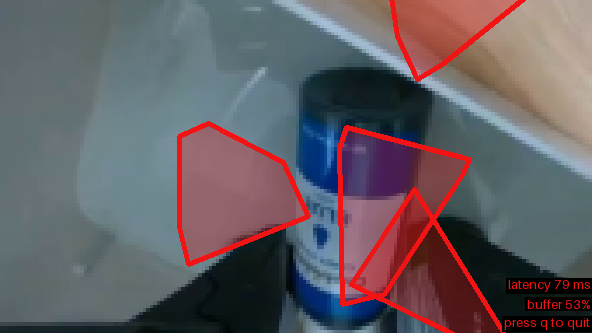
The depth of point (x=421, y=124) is 0.090 meters.
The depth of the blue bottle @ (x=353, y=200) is 0.088 meters.
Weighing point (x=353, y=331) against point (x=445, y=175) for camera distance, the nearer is point (x=353, y=331).
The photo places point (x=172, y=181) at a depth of 0.154 meters.
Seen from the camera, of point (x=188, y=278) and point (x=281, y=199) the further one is point (x=188, y=278).
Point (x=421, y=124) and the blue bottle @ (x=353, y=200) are 0.024 meters apart.
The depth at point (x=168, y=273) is 0.177 meters.
